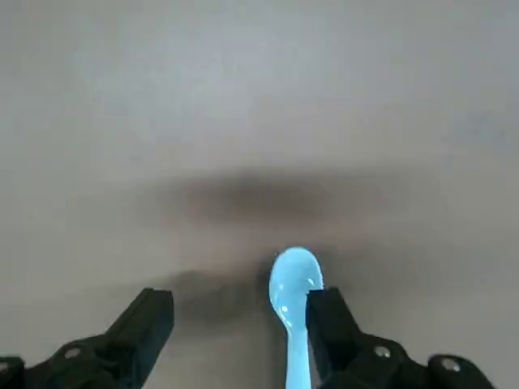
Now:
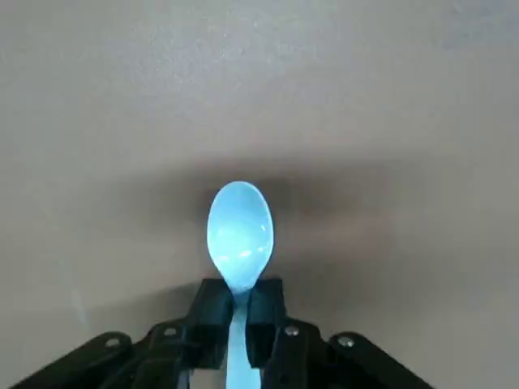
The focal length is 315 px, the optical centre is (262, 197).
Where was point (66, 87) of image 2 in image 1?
[154, 171]
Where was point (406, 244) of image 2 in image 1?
[418, 298]
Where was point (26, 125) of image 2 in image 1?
[119, 198]
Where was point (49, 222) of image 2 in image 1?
[129, 274]
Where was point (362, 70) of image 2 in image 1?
[388, 165]
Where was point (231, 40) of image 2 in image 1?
[286, 139]
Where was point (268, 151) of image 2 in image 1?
[311, 223]
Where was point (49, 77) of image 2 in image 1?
[141, 163]
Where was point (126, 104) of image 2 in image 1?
[200, 185]
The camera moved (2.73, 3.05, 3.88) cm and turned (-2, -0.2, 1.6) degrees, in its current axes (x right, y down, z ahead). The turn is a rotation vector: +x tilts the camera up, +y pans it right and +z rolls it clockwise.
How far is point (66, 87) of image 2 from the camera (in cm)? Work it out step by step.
Same point in image 1: (154, 171)
Lens distortion: small
With the camera's turn undone = (154, 171) rotated by (2, 0.2, -1.6) degrees = (154, 163)
Shift in x = 154 - 66 = 88 px
Pixels from centre = 154 - 262 = -108 px
Depth = (focal length · move right - pixels from centre · move ahead) / shift = (315 · 2.73 - (-108) · 3.88) / 88 = (859.95 - (-419.04)) / 88 = 1278.99 / 88 = 14.5 cm
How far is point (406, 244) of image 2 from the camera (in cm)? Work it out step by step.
Same point in image 1: (418, 298)
Lens distortion: small
With the camera's turn undone = (418, 298) rotated by (2, 0.2, -1.6) degrees = (420, 282)
Shift in y = 282 - 244 = 38 px
Pixels from centre = 282 - 197 = 85 px
Depth = (focal length · move down - pixels from centre · move ahead) / shift = (315 · 3.05 - 85 · 3.88) / 38 = (960.75 - 329.8) / 38 = 630.95 / 38 = 16.6 cm
